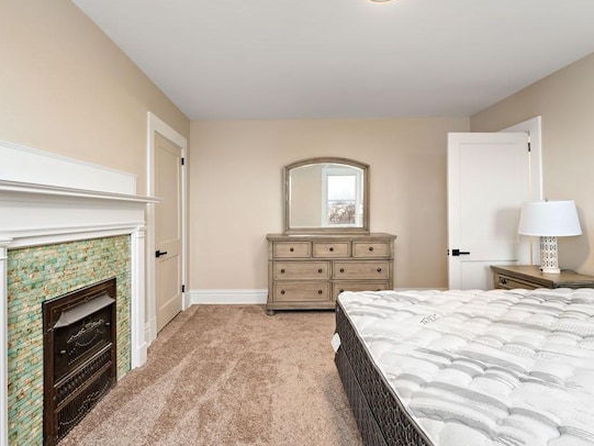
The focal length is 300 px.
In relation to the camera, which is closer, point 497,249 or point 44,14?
point 44,14

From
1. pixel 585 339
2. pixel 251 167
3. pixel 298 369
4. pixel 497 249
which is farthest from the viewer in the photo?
pixel 251 167

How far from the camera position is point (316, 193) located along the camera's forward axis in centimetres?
407

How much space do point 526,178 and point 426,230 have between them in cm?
124

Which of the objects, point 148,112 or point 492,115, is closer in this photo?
point 148,112

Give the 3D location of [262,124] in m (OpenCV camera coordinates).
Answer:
(-0.48, -1.34, 4.07)

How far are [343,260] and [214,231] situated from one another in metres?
1.76

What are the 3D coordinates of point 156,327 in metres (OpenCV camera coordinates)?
(-1.39, 1.03, 2.87)

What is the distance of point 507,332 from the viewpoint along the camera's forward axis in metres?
1.41

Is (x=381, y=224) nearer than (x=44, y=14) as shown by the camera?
No

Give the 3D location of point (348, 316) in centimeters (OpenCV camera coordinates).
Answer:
(29, 53, 173)

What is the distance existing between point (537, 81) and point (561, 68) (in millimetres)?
258

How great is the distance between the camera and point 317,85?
297cm

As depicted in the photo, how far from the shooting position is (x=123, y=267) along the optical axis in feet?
7.08

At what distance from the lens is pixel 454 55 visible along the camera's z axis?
8.25ft

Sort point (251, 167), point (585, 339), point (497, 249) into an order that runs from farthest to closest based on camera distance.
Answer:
point (251, 167) > point (497, 249) > point (585, 339)

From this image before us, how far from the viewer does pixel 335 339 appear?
1994 millimetres

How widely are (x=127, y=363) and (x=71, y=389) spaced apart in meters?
0.61

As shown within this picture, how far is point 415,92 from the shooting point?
3251 mm

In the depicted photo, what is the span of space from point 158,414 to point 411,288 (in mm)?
3398

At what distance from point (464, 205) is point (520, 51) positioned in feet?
4.68

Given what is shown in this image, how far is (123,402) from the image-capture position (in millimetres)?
1851

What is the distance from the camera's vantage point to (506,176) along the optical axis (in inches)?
129
